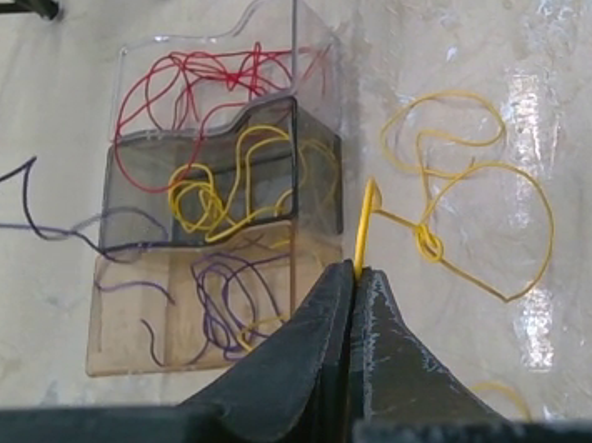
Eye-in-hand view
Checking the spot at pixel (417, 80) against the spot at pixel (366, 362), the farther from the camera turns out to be the spot at pixel (417, 80).
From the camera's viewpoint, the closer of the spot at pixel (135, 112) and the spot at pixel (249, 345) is the spot at pixel (249, 345).
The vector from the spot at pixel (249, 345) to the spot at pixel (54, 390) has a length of 193 millimetres.
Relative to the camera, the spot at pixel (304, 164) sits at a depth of 402 millimetres.
